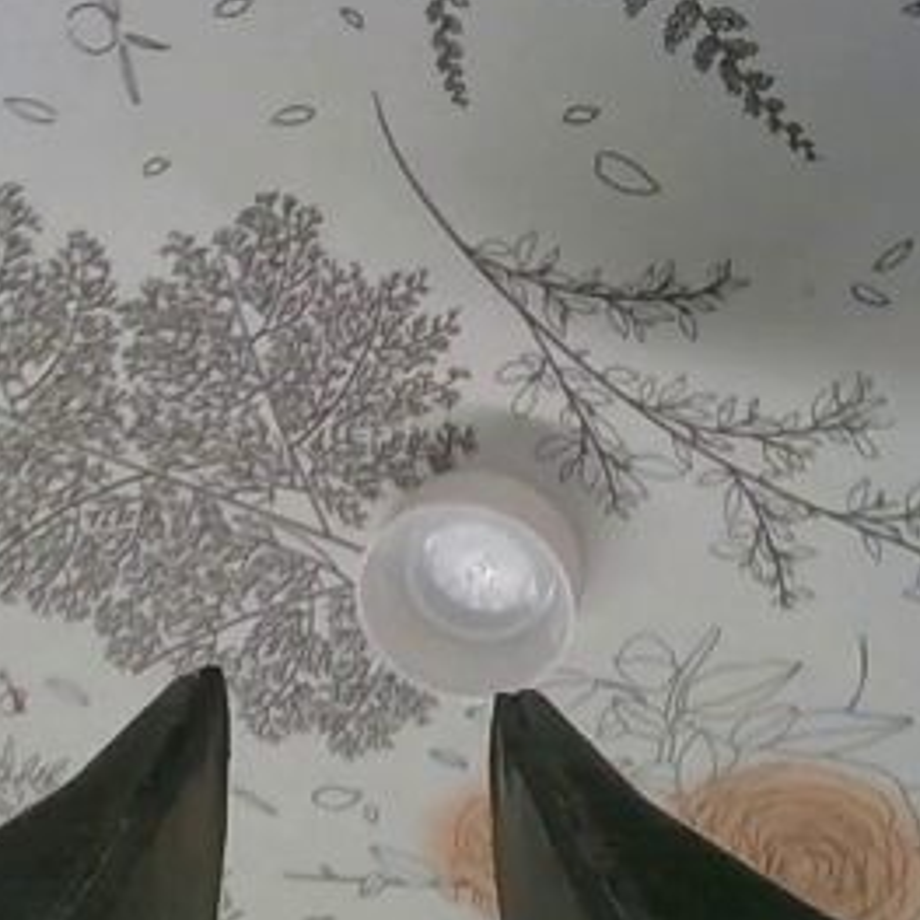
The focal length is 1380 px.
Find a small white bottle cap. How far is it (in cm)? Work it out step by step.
Pixel: (473, 571)
Opposite edges: (358, 584), (575, 584)
Span in pixels = 575 - 358 = 217 px
Actual span: about 3.3 cm
Distance = focal length * actual span / span in pixels = 1380 * 3.3 / 217 = 21.0 cm
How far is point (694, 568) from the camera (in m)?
0.19
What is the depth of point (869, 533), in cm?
18.4
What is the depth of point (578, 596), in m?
0.20
